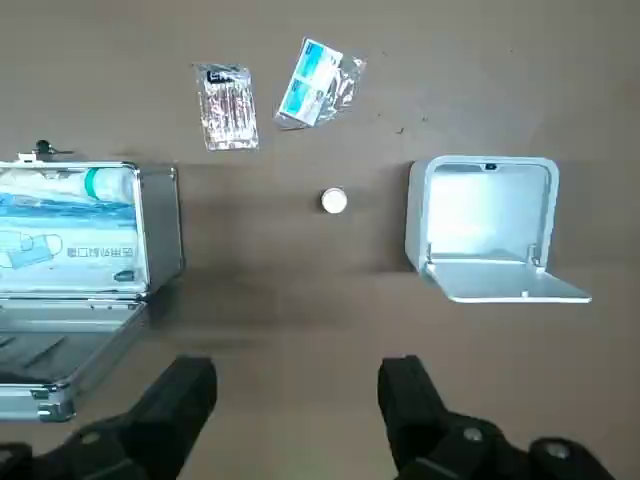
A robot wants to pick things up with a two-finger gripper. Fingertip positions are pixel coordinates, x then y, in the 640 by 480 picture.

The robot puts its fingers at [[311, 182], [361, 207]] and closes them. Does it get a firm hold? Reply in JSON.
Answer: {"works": true}

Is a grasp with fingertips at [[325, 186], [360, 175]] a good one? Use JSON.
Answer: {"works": false, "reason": "finger_hits_object"}

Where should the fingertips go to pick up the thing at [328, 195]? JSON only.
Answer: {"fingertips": [[315, 200], [352, 197]]}

